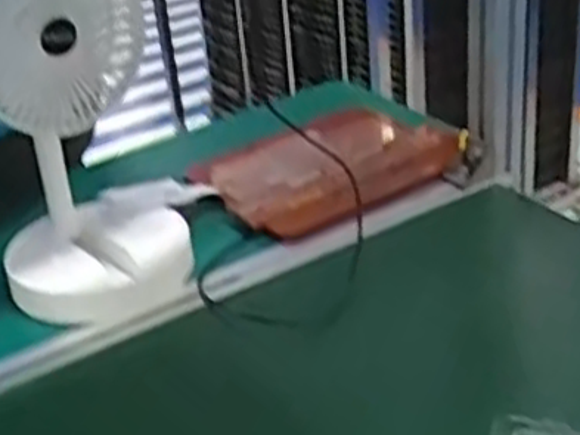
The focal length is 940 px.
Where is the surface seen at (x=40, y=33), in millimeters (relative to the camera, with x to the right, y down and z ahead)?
(-198, -147, 754)

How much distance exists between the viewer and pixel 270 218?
0.887 metres

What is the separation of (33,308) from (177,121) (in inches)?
67.40

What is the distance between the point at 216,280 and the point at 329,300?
0.416 feet

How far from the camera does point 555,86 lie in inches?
69.28

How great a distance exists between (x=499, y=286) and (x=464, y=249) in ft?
0.178

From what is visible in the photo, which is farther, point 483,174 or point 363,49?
point 363,49

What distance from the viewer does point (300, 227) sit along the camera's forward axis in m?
0.866

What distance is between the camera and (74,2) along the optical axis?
77.3 cm

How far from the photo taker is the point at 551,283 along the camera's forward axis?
0.920 m

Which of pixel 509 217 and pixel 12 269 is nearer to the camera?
pixel 12 269

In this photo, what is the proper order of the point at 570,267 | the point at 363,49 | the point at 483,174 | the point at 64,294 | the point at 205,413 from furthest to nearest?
the point at 363,49
the point at 483,174
the point at 570,267
the point at 64,294
the point at 205,413

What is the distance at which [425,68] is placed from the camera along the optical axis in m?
1.548

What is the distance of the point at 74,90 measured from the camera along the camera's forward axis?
2.649 ft

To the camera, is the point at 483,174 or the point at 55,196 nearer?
the point at 55,196

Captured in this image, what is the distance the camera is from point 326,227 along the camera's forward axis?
857 millimetres

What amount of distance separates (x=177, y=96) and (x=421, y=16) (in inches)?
42.90

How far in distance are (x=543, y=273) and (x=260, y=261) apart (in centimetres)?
28.5

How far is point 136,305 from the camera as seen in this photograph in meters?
0.806

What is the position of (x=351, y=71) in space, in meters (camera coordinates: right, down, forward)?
(0.117, -0.276, 1.766)

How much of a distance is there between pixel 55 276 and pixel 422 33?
0.864 meters

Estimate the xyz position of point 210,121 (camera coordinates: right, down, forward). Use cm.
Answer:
(-20.8, -25.1, 246.8)

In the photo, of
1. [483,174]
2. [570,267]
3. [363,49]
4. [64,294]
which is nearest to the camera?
[64,294]
